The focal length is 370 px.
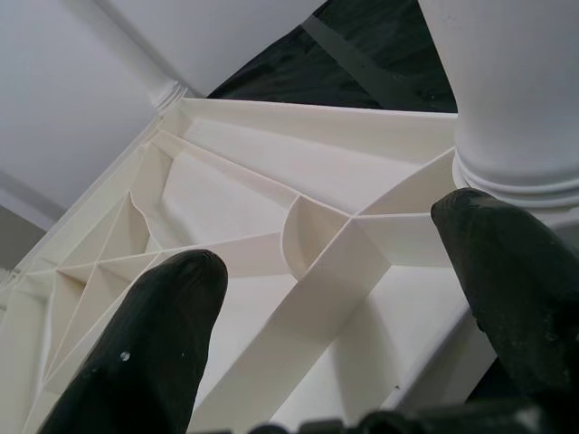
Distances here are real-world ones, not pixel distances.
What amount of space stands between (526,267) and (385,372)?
0.214 ft

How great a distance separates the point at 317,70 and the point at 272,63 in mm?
108

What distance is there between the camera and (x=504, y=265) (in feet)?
0.227

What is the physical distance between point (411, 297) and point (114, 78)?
499mm

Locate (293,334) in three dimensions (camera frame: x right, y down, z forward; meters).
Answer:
(0.001, 0.041, 0.123)

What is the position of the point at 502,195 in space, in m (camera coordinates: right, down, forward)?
(0.055, -0.004, 0.095)

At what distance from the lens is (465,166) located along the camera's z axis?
0.343ft

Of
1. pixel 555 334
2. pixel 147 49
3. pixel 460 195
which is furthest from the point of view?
pixel 147 49

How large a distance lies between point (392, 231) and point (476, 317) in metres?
0.040

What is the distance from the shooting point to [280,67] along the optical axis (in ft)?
1.385

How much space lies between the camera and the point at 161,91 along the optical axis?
50.2 centimetres

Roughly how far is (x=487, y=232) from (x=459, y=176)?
0.041m

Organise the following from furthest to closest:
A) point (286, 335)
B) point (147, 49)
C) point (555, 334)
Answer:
point (147, 49)
point (286, 335)
point (555, 334)

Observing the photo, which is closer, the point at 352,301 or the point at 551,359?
the point at 551,359

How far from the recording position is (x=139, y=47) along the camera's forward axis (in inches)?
18.33

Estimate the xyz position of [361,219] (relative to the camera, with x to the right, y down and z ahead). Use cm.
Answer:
(2.4, 0.2, 12.2)

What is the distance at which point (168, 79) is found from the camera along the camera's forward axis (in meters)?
0.494

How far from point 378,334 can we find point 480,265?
56 millimetres

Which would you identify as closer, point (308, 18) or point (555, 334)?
point (555, 334)

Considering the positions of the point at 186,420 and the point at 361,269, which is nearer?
the point at 186,420

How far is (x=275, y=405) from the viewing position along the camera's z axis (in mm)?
125

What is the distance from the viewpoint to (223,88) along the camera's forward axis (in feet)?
1.585

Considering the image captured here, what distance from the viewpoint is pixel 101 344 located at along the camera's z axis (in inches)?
2.52
